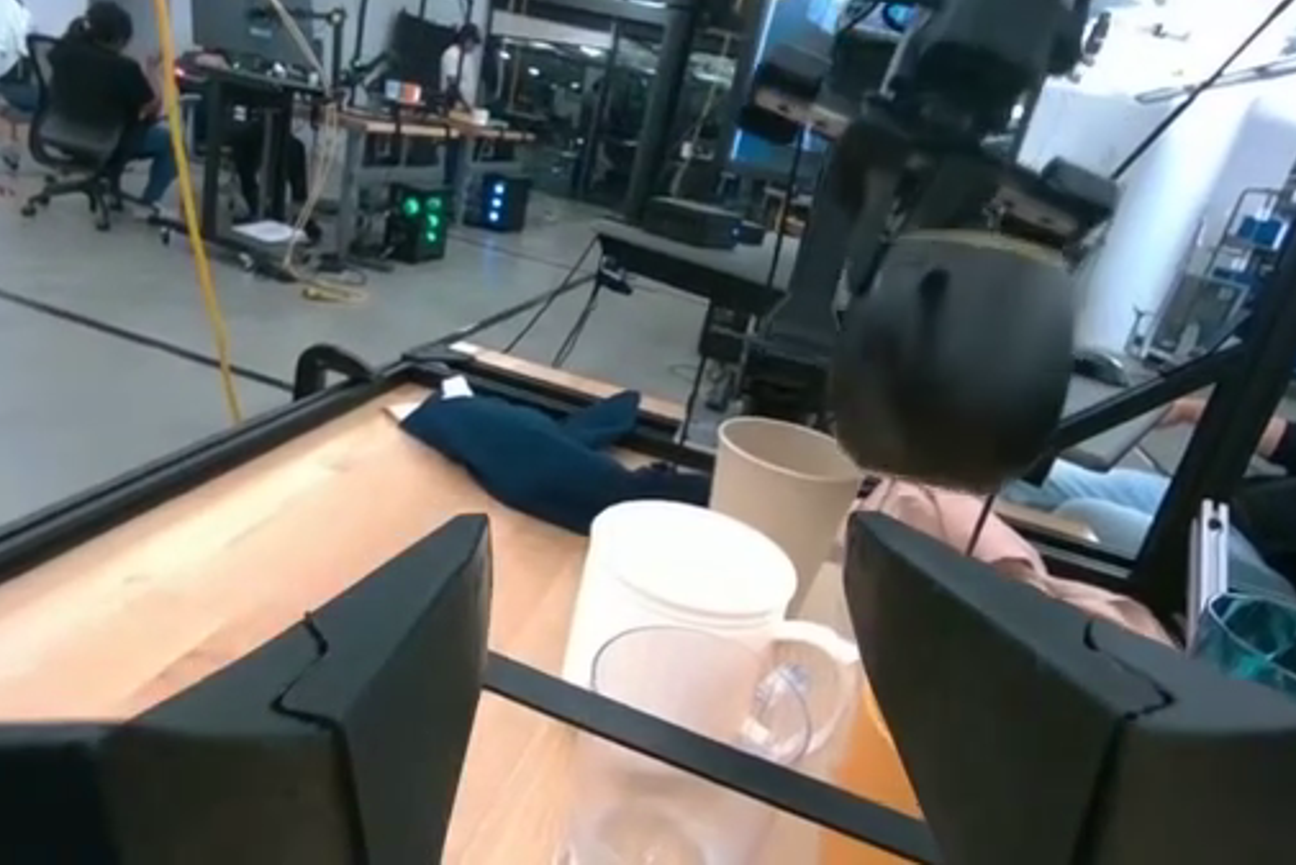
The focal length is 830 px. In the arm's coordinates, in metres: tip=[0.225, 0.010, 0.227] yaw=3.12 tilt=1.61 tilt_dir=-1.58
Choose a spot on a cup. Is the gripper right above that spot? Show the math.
Cup: pixel (786, 478)
Where the gripper would land: below the picture
Error right in the picture ≈ 0.100 m
Error up in the picture ≈ 0.278 m
Picture right, in the arm's axes = (cos(yaw), sin(yaw)) = (cos(3.12), sin(3.12)) = (-1.000, 0.022)
Picture up, in the arm's axes = (-sin(yaw), cos(yaw)) = (-0.022, -1.000)
Move = error right × picture right + error up × picture up = 0.100 × (-1.000, 0.022) + 0.278 × (-0.022, -1.000) = (-0.106, -0.276) m
Target = tip + move = (0.225, 0.010) + (-0.106, -0.276) = (0.119, -0.266) m
Distance to move = √((-0.106)² + (-0.276)²) = 0.296 m
Lined up (within 0.02 m)? 0.296 ≥ 0.02, so no
